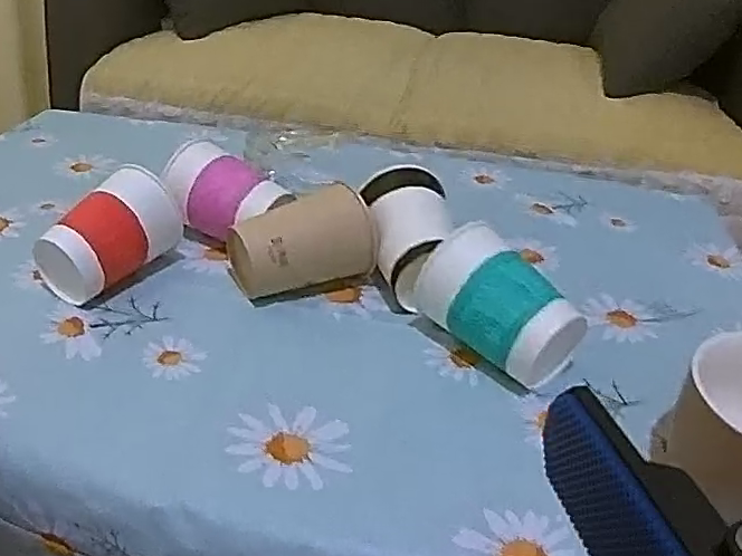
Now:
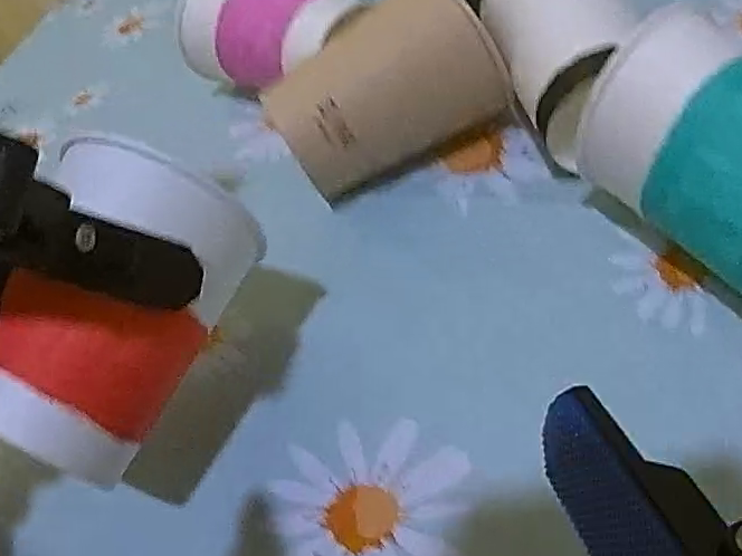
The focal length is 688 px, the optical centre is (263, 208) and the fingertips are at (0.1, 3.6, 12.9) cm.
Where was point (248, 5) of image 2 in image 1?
[220, 172]
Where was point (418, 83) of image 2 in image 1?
[329, 242]
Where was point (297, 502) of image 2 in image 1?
[247, 439]
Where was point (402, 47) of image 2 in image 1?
[325, 219]
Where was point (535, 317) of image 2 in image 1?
[382, 370]
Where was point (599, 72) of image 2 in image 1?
[431, 252]
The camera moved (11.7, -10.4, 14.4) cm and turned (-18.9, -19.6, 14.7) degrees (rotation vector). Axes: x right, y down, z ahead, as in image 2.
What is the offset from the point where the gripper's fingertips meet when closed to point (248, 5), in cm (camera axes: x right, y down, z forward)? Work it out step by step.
Match in image 1: (220, 172)
Lens distortion: small
Without the rotation = (220, 172) rotated by (18.9, 19.6, -14.7) degrees = (425, -93)
Parallax in x = 425 - 248 = 177 px
Pixels from centre = 425 - 263 = 162 px
Depth = (focal length * move right - pixels from centre * move ahead) / parallax = (688 * 11.7 - 162 * 14.4) / 177 = (8049.6 - 2332.8) / 177 = 5716.8 / 177 = 32.3 cm
Right of the camera ≈ -0.7 cm
Down from the camera ≈ -9.9 cm
Offset = (right, down, depth) - fingertips = (-0.7, -9.9, 32.3) - (0.1, 3.6, 12.9) = (-0.8, -13.5, 19.4) cm
If I closed now, would that point be between the fingertips? no
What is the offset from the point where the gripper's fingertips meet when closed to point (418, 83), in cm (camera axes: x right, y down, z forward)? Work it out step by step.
Match in image 1: (329, 242)
Lens distortion: small
Without the rotation = (329, 242) rotated by (18.9, 19.6, -14.7) degrees = (569, -53)
Parallax in x = 569 - 418 = 151 px
Pixels from centre = 569 - 263 = 306 px
Depth = (focal length * move right - pixels from centre * move ahead) / parallax = (688 * 11.7 - 306 * 14.4) / 151 = (8049.6 - 4406.4) / 151 = 3643.2 / 151 = 24.1 cm
Right of the camera ≈ 5.6 cm
Down from the camera ≈ -4.5 cm
Offset = (right, down, depth) - fingertips = (5.6, -4.5, 24.1) - (0.1, 3.6, 12.9) = (5.5, -8.1, 11.2) cm
If I closed now, would that point be between the fingertips? no
